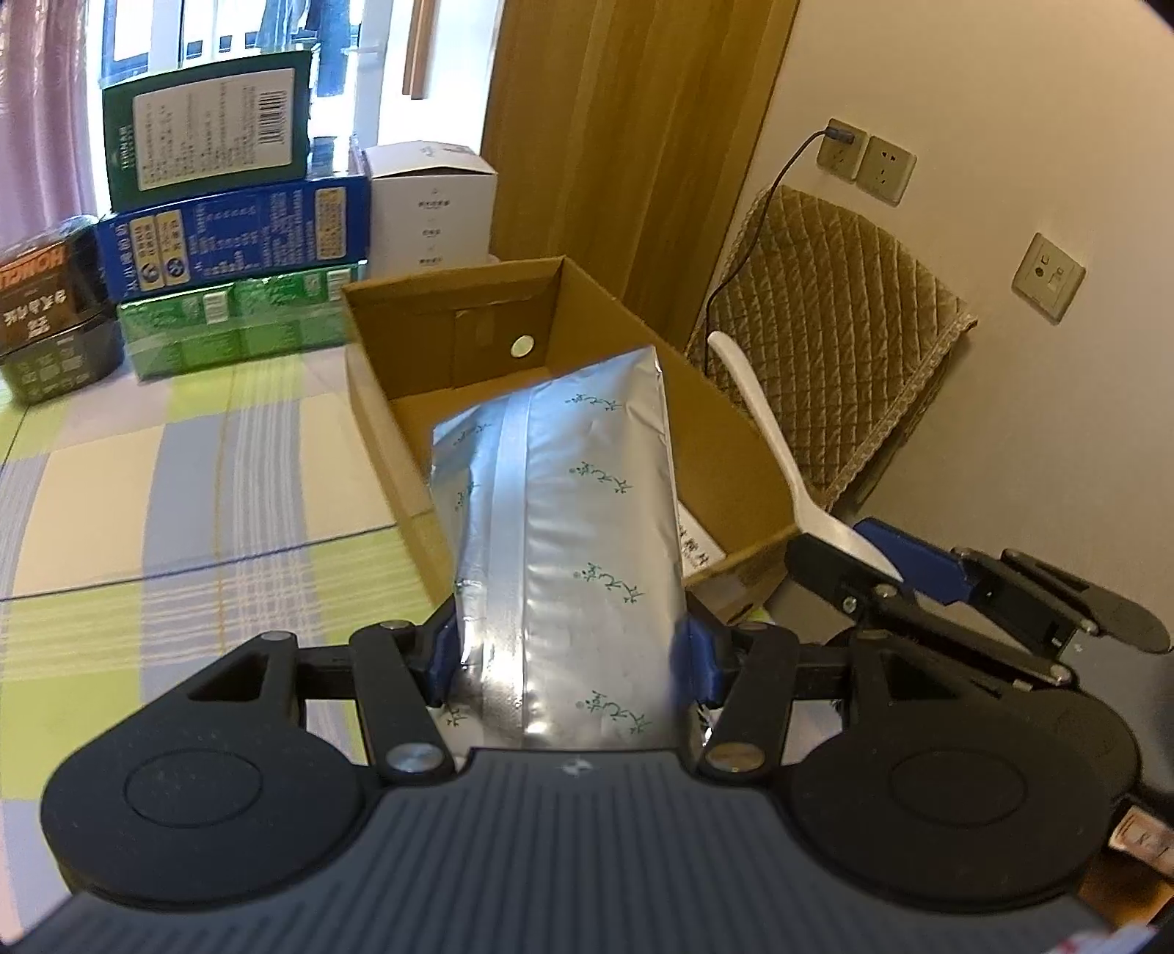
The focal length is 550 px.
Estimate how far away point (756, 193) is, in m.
0.859
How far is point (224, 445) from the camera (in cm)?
41.7
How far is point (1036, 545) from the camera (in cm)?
56.1
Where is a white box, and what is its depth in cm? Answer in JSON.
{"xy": [434, 194], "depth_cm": 48.7}
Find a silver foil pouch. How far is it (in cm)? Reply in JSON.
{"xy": [552, 478], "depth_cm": 13.7}
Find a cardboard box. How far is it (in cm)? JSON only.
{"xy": [197, 243], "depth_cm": 38.8}
